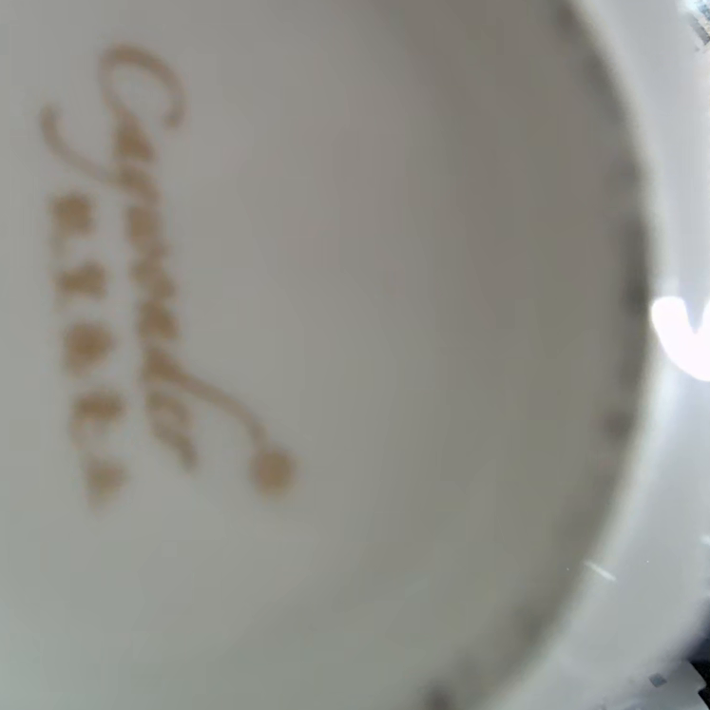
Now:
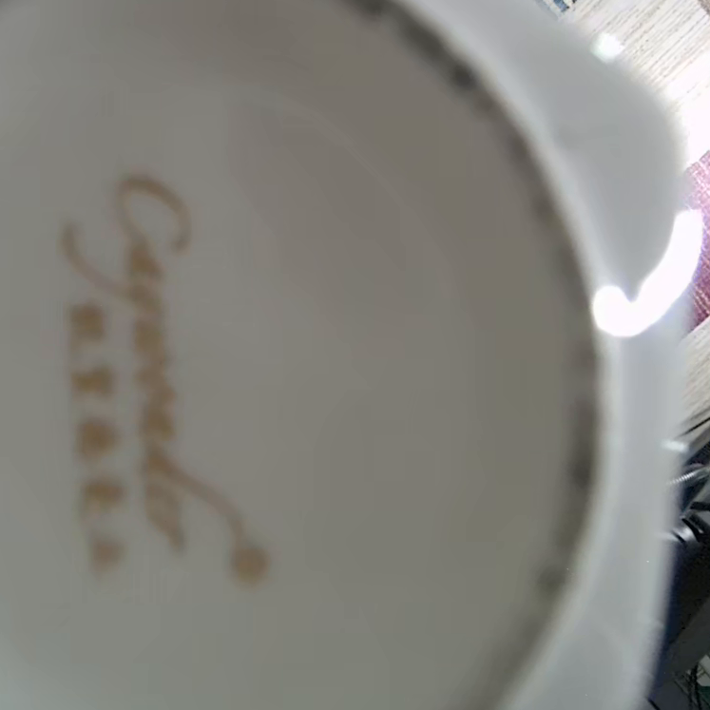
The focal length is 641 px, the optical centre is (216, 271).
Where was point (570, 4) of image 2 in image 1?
[701, 46]
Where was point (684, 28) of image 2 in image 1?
out of view
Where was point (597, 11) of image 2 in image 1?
out of view
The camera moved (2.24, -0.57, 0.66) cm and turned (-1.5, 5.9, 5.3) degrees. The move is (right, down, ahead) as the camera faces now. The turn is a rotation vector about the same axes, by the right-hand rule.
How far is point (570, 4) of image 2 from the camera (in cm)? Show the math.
Match in image 1: (701, 46)
Lens distortion: small, but non-square pixels can throw off triangulation
Estimated depth ≈ 65.4 cm
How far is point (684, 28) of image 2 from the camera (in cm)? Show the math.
Match in image 1: out of view, so can't triangulate
Estimated depth ≈ 65.3 cm
